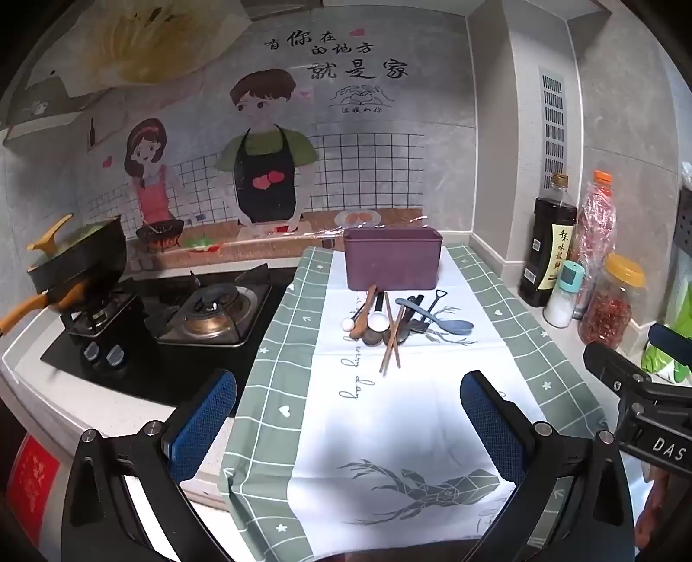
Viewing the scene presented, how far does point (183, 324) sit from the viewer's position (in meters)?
0.446

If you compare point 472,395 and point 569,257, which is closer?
point 472,395

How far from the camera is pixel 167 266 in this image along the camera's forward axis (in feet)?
2.360

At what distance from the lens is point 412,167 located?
59.2cm

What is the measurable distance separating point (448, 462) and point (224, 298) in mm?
458

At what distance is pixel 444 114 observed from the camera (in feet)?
1.692

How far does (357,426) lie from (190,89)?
84.1cm

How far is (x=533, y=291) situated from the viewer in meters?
0.437

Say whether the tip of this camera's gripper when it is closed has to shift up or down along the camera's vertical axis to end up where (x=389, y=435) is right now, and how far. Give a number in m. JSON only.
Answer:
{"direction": "down", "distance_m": 0.124}

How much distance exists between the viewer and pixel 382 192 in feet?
2.062

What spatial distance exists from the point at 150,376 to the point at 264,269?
0.316 metres

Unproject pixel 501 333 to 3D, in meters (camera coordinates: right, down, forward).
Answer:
(0.257, 0.070, 0.388)

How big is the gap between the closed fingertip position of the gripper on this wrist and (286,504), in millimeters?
190

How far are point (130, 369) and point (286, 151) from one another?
586 mm

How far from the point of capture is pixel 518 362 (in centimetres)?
32.7

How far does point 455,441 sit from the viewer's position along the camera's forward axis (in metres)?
0.240

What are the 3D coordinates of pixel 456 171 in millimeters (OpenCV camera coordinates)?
(279, -309, 590)

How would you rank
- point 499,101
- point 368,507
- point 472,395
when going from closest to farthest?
point 472,395 → point 368,507 → point 499,101

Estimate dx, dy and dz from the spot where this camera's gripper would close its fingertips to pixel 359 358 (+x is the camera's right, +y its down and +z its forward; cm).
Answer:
(1.8, 5.8, 23.7)

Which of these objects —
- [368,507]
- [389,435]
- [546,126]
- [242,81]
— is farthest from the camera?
[242,81]

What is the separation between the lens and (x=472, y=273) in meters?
0.549

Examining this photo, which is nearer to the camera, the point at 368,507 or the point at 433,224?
the point at 368,507

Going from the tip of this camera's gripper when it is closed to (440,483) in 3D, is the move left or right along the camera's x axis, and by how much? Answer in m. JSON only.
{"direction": "right", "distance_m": 0.089}

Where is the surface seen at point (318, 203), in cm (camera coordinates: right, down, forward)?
(-7.2, -22.5, 64.7)

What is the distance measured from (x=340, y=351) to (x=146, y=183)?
76.5 centimetres

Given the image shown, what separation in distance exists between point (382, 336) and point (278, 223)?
0.437 m

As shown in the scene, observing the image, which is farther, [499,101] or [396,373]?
[499,101]
